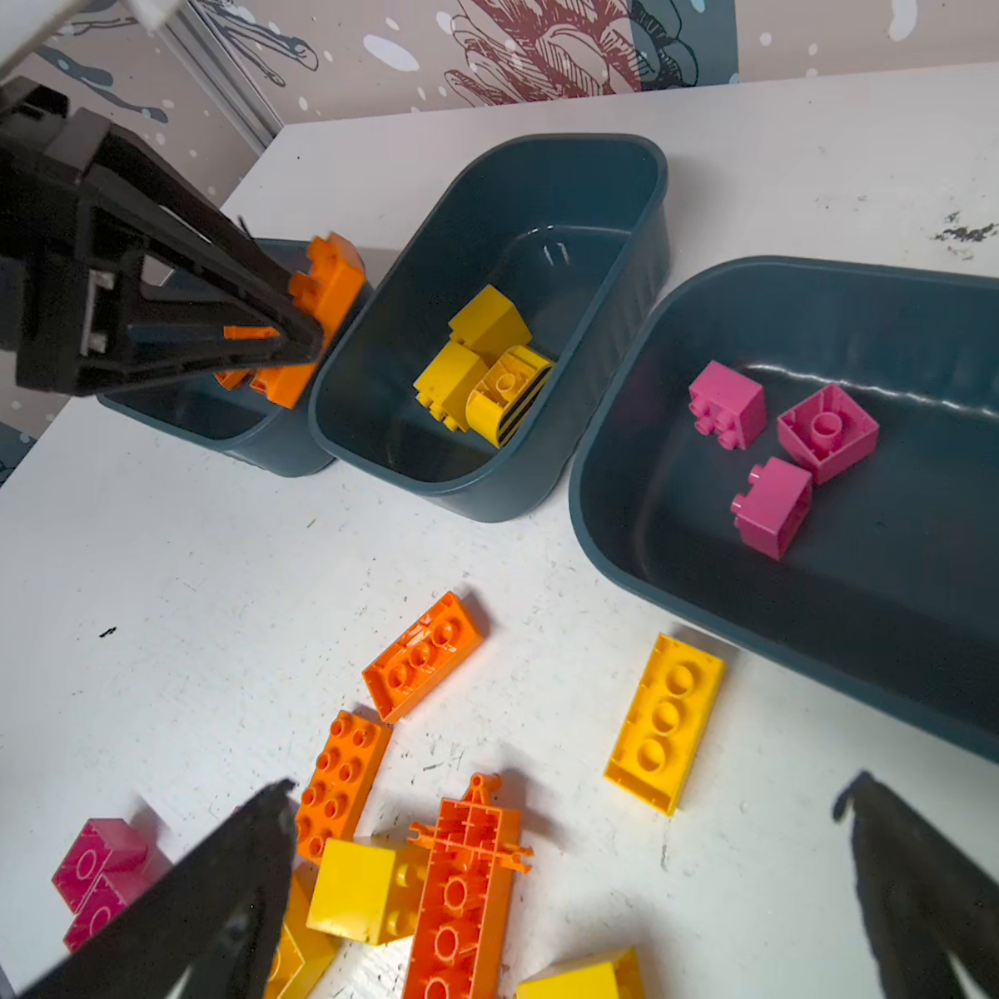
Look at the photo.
Input: In a frame centered on the small square pink brick @ (723, 397) with image x pointing right, is the x coordinate of the magenta brick @ (107, 847) positive or negative?
Output: negative
Input: Two claims: the small square pink brick @ (723, 397) is to the left of the magenta brick @ (107, 847), or the small square pink brick @ (723, 397) is to the right of the magenta brick @ (107, 847), from the camera's view. Which direction appears in the true claim: right or left?
Output: right
